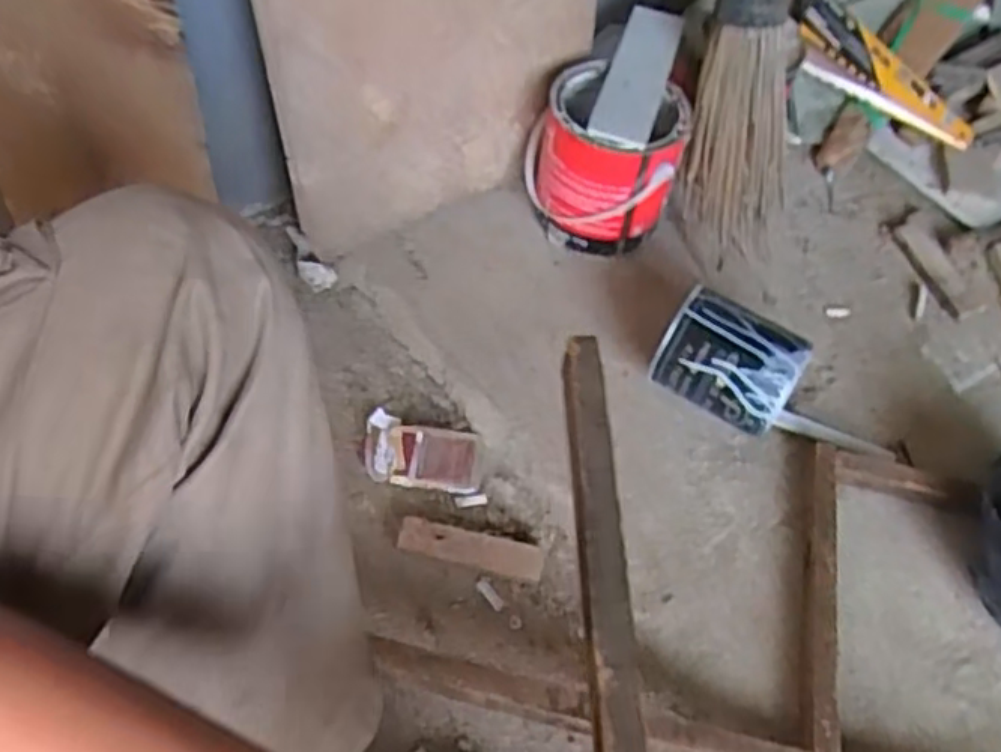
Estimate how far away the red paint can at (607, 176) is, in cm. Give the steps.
Endpoints: (608, 60), (547, 234)
Actual size ~ 20.8 cm
Size in the image = sqrt((608 - 547)**2 + (234 - 60)**2) = 184 px
Focal length ~ 860 px
Distance = focal length * actual size / size in the image = 860 * 20.8 / 184 = 97.2 cm
